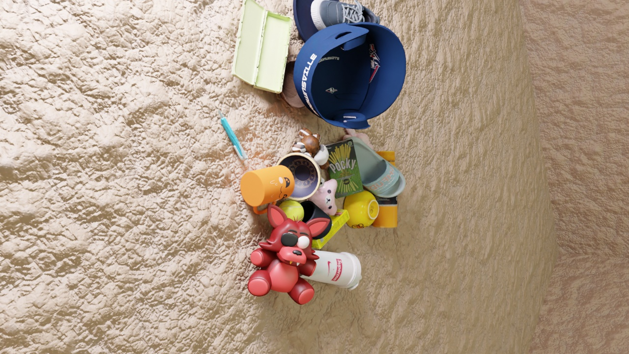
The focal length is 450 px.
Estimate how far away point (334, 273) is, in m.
1.11
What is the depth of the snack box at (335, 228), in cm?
120.4
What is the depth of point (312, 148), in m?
1.11
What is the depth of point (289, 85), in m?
1.09
